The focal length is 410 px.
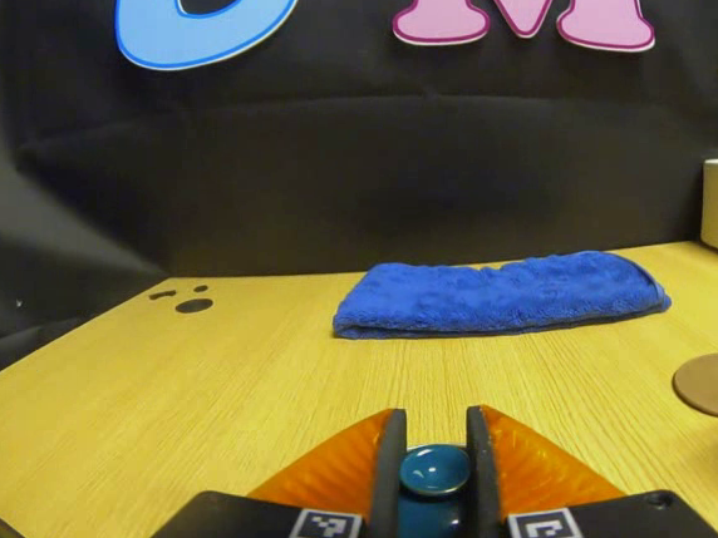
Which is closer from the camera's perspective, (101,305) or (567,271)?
(567,271)

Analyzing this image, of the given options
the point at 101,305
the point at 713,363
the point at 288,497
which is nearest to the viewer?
the point at 288,497

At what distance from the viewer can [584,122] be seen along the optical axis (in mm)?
427

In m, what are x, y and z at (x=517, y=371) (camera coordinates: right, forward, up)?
(0.119, 0.286, -0.094)

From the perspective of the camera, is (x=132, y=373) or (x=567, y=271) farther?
(x=567, y=271)

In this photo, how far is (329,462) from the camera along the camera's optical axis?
10.8cm

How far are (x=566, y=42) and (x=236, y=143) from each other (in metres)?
0.458

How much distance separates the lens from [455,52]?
1.341 ft

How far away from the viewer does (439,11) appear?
382 mm

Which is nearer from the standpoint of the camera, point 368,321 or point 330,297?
point 368,321

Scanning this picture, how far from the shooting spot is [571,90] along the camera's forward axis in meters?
0.408

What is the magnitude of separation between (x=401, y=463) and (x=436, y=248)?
0.453 meters

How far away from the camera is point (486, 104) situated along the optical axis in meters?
0.437

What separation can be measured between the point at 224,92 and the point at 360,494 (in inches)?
20.71

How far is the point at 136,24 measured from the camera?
40.4 centimetres

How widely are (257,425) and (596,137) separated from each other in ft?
1.739

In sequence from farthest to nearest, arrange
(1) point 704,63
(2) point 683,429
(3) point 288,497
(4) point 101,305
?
(4) point 101,305 → (1) point 704,63 → (2) point 683,429 → (3) point 288,497

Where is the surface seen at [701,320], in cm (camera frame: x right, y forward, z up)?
(31.8, 27.8, -6.7)

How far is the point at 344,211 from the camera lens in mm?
535

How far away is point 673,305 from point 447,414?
28.1 centimetres

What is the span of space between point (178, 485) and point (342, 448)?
157mm

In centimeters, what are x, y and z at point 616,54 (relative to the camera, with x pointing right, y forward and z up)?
(32.4, 36.9, 31.5)

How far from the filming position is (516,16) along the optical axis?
1.214ft
